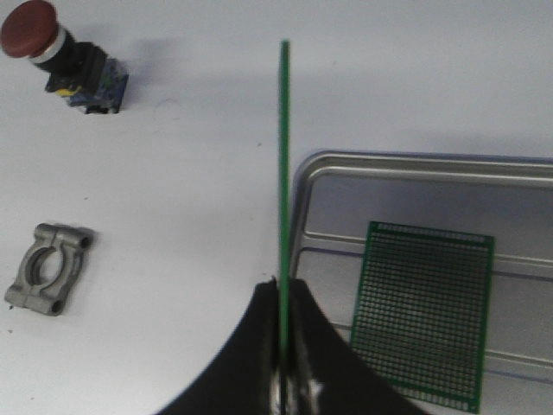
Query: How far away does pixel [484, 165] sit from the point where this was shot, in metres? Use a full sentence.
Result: Pixel [484, 165] sits 0.220 m from the camera.
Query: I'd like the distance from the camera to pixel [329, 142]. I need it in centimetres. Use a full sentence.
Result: The camera is separated from pixel [329, 142] by 25.7 cm.
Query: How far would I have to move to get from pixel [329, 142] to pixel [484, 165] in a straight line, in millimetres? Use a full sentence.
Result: The direct distance between pixel [329, 142] and pixel [484, 165] works out to 85 mm.
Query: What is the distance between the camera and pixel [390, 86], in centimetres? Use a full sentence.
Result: Seen from the camera, pixel [390, 86] lies at a depth of 25.8 cm.
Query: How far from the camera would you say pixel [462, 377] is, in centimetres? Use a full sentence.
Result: The camera is separated from pixel [462, 377] by 19.7 cm.
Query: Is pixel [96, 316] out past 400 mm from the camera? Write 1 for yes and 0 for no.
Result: 0
